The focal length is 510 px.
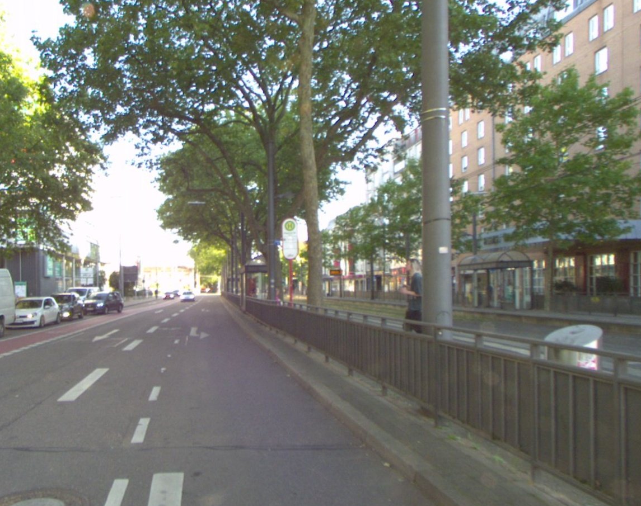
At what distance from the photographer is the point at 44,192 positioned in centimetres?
2612

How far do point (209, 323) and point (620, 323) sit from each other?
15.2 metres

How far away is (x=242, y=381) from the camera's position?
8.86 m

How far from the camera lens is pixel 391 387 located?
6343mm

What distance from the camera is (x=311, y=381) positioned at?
8.29 metres

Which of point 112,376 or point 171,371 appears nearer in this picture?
point 112,376

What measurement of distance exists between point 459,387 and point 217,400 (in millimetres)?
3788

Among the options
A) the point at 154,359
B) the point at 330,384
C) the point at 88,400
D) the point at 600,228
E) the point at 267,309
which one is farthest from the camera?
the point at 600,228

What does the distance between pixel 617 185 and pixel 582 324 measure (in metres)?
8.56

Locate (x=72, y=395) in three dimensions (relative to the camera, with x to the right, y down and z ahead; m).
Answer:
(-3.94, 2.27, 7.29)

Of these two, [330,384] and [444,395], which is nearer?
[444,395]

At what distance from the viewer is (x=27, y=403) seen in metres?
6.73

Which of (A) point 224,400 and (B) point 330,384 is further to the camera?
(B) point 330,384

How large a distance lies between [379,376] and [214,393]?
2.65 m

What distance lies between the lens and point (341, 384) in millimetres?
8032

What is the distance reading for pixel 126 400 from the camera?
7076 millimetres

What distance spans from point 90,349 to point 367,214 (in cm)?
3922

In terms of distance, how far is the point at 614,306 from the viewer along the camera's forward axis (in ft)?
81.9

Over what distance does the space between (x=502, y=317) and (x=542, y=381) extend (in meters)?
23.4

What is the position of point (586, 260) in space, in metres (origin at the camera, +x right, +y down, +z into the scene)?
(19.00, 0.81, 45.85)

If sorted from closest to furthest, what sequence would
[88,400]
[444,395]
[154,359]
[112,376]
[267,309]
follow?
[444,395]
[88,400]
[112,376]
[154,359]
[267,309]

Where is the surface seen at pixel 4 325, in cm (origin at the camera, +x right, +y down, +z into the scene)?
(-1164, 260, 1644)

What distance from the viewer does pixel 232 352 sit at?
12739 millimetres
